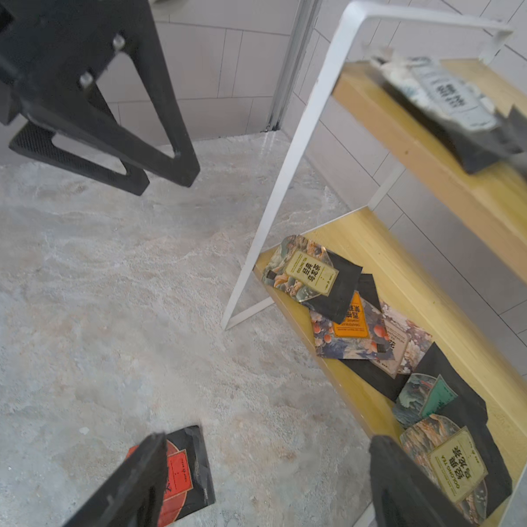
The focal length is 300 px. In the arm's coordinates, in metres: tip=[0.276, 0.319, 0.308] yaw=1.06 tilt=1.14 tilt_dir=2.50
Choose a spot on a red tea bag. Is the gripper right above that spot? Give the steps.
Red tea bag: pixel (189, 469)
Where the gripper would land: (194, 500)
Error right in the image ≈ -0.009 m
Error up in the image ≈ 0.026 m
Image right, in the arm's axes = (cos(yaw), sin(yaw)) = (cos(1.06), sin(1.06)) = (0.489, 0.872)
Image up, in the arm's axes = (-sin(yaw), cos(yaw)) = (-0.872, 0.489)
Move = error right * image right + error up * image up = -0.009 * (0.489, 0.872) + 0.026 * (-0.872, 0.489) = (-0.027, 0.005) m
New position = tip + move = (0.276, 0.319) + (-0.027, 0.005) = (0.249, 0.324) m
Length of the move = sqrt((-0.027)^2 + 0.005^2) = 0.027 m
Lined up (within 0.02 m)? 0.027 >= 0.02, so no
